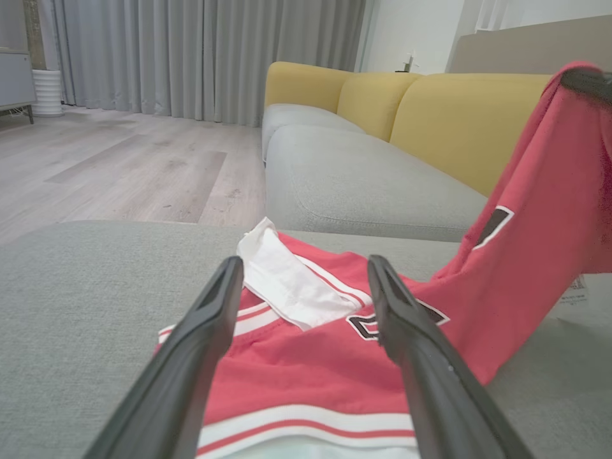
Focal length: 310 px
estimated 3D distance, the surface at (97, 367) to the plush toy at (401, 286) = not in the image
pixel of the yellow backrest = (445, 120)
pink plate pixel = not in view
